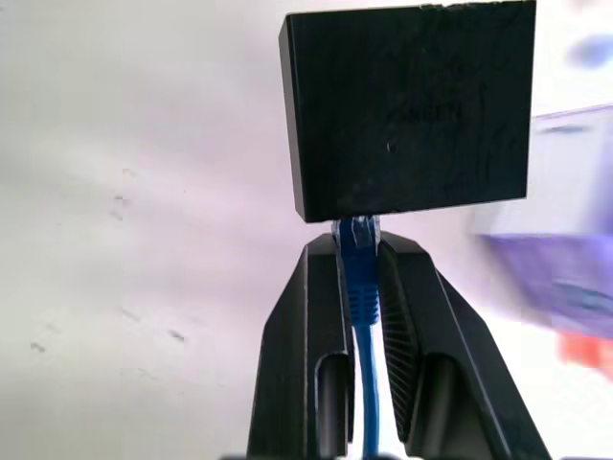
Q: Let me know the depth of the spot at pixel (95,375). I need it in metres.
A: 0.105 metres
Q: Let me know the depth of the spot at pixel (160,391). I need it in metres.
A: 0.113 metres
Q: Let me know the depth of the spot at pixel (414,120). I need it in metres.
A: 0.078 metres
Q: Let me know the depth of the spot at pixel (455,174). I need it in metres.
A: 0.081 metres
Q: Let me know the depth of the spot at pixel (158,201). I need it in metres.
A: 0.118 metres
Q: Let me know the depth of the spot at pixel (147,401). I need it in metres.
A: 0.111 metres
